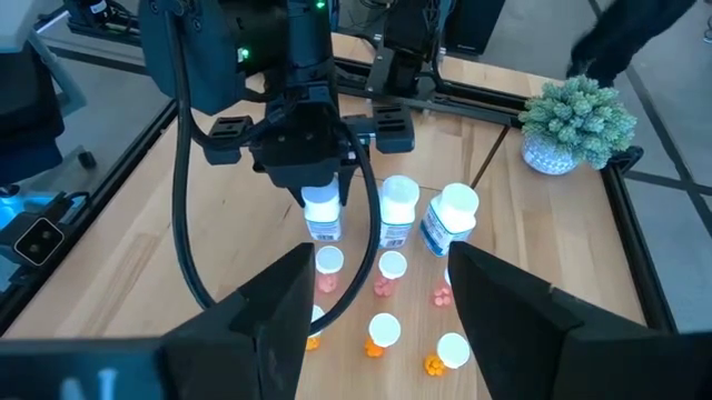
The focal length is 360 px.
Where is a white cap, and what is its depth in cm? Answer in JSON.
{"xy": [384, 327], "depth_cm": 30.8}
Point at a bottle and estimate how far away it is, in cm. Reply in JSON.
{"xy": [448, 222], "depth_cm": 37.8}
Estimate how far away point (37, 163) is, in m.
0.865
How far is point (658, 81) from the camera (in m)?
2.538
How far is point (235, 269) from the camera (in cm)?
43.8
